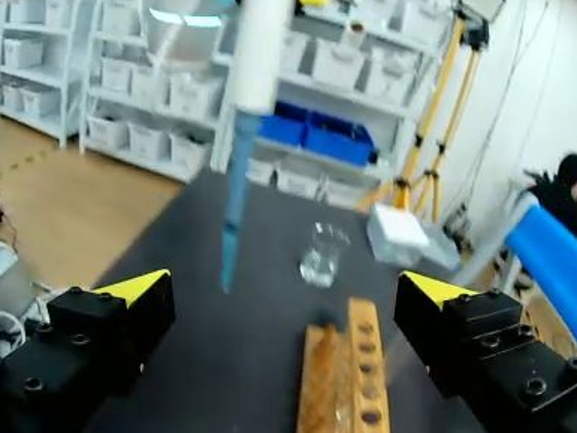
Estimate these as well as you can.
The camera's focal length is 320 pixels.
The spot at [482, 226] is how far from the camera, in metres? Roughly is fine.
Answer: 2.6 metres
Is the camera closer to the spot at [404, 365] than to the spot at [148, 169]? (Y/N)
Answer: Y
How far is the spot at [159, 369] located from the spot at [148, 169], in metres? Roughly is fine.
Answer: 2.2 metres
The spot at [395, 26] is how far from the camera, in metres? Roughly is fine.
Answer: 1.6 metres
